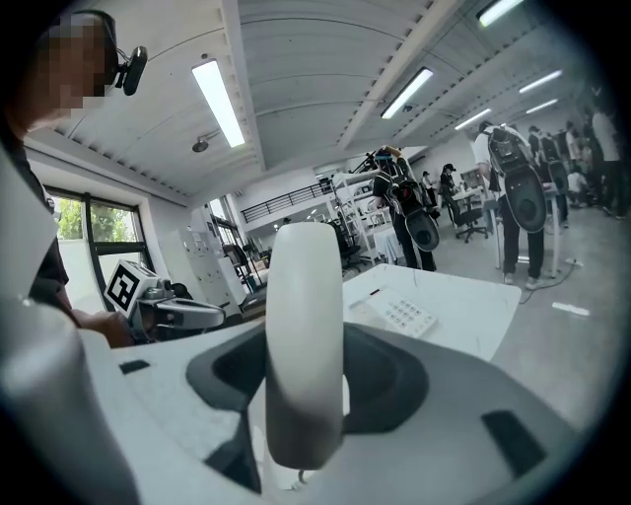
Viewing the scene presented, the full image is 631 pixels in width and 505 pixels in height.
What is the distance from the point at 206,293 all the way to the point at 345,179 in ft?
10.329

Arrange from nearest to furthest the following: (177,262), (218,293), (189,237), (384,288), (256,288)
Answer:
1. (384,288)
2. (177,262)
3. (189,237)
4. (218,293)
5. (256,288)

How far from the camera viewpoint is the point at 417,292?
0.452 meters

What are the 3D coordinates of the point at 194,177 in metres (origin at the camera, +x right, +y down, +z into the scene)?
(-2.119, -1.405, 2.211)

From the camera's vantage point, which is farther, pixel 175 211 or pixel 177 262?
pixel 175 211

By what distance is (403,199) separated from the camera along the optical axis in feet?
4.624

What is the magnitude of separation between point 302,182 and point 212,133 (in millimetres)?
3525

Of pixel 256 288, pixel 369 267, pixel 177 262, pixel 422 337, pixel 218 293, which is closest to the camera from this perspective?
pixel 422 337

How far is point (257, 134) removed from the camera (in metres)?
1.776

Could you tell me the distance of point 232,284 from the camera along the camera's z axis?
2.817 metres

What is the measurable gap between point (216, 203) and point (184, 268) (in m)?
3.703

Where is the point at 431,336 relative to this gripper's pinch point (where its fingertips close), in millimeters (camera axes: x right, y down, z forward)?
(298, 147, 157)

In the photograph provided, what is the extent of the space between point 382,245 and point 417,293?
6.258 feet

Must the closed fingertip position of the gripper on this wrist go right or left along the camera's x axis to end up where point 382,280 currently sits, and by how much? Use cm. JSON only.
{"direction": "right", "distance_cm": 35.6}

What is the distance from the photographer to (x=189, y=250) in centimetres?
184.2

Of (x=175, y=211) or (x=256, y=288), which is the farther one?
(x=256, y=288)

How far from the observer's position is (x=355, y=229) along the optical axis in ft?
11.202

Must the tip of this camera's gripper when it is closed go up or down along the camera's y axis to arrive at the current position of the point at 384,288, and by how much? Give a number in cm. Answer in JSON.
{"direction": "down", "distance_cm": 6.9}

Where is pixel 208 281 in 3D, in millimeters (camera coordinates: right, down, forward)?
(-1561, 463, 2061)

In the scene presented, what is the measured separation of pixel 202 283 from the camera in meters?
1.886

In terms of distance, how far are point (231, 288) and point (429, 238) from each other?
3.263 meters

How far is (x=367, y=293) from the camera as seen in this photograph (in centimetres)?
60.4

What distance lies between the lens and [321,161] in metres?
3.183

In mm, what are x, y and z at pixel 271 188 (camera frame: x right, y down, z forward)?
(-1209, -2095, 4638)

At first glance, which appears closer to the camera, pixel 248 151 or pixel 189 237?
pixel 189 237

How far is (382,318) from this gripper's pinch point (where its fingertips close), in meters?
0.336

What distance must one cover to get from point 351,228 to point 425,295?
10.314ft
